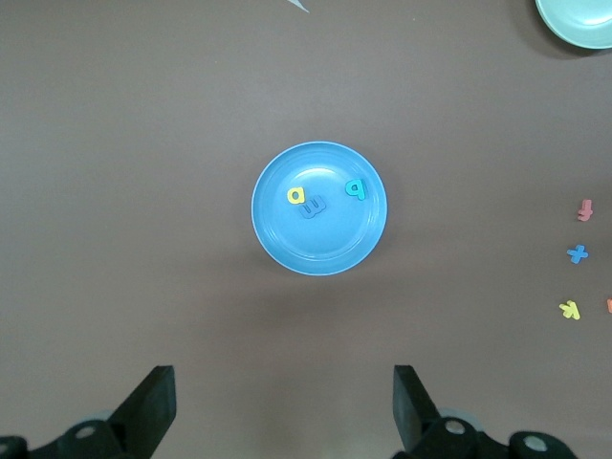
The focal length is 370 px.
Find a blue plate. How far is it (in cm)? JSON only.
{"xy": [319, 198], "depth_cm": 55.7}
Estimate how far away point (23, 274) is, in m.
0.576
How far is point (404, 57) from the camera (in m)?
0.528
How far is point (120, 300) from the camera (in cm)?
58.6
